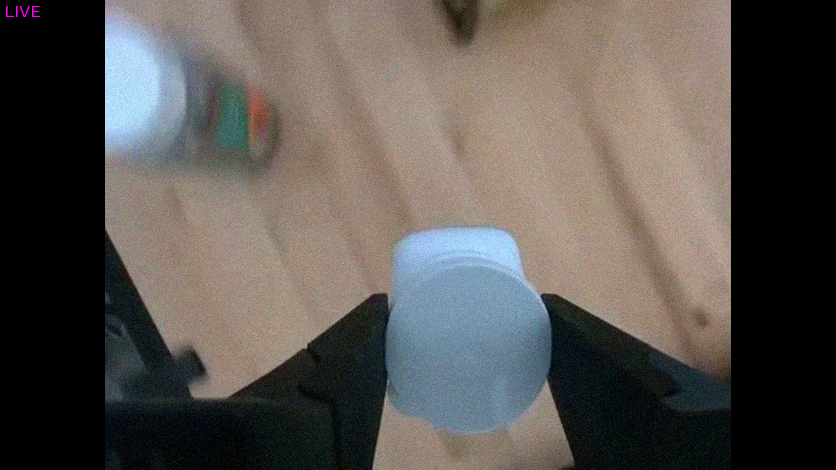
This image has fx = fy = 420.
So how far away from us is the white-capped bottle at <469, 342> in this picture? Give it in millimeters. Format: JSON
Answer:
{"result_mm": 91}
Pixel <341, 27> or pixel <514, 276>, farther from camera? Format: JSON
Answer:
{"result": "pixel <341, 27>"}
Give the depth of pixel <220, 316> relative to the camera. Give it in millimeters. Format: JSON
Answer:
{"result_mm": 297}
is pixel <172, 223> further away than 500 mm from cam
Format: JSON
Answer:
{"result": false}
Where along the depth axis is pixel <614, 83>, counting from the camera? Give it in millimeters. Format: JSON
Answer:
{"result_mm": 272}
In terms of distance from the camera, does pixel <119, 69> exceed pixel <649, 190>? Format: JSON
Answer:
{"result": false}
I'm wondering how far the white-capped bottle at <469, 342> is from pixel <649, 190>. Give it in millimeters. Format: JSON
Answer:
{"result_mm": 240}
